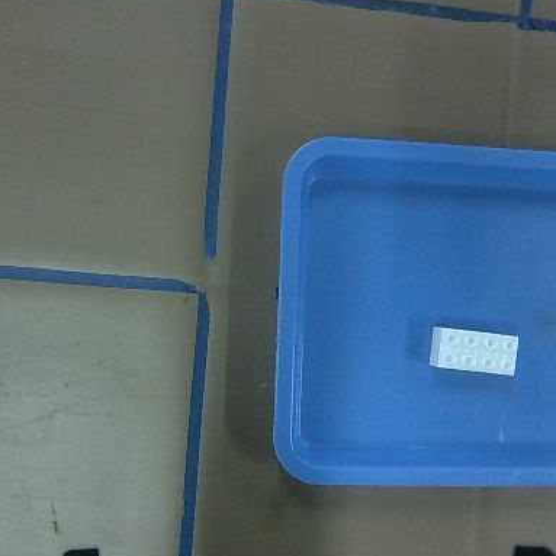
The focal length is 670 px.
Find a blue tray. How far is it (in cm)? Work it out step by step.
Position in the image: (555, 251)
Edge pixels: (474, 483), (487, 148)
Span in the image = sqrt((487 - 474)^2 + (483 - 148)^2) = 335 px
Actual span: about 26.4 cm
Distance = focal length * actual span / span in the image = 670 * 26.4 / 335 = 52.8 cm
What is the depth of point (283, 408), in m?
0.51
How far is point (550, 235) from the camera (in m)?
0.56
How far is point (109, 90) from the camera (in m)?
0.52
